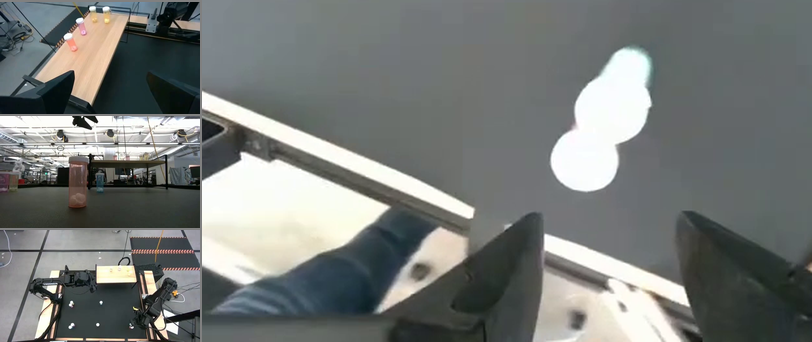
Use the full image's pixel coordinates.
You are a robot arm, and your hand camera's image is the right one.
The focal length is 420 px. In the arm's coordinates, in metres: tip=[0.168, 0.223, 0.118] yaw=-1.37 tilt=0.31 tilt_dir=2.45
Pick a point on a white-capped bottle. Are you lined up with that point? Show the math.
White-capped bottle: pixel (604, 126)
Going straight down, the gripper lands at: (637, 115)
Offset right in the image ≈ -0.013 m
Offset up in the image ≈ -0.007 m
Image right, in the arm's axes = (cos(yaw), sin(yaw)) = (cos(-1.37), sin(-1.37)) = (0.199, -0.980)
Image up, in the arm's axes = (-sin(yaw), cos(yaw)) = (0.980, 0.199)
Move = offset right * image right + offset up * image up = -0.013 * (0.199, -0.980) + (-0.007) * (0.980, 0.199) = (-0.009, 0.011) m
Target = tip + move = (0.168, 0.223) + (-0.009, 0.011) = (0.159, 0.234) m
Length of the move = sqrt((-0.009)^2 + 0.011^2) = 0.014 m
Lined up (within 0.02 m)? 0.014 < 0.02, so yes
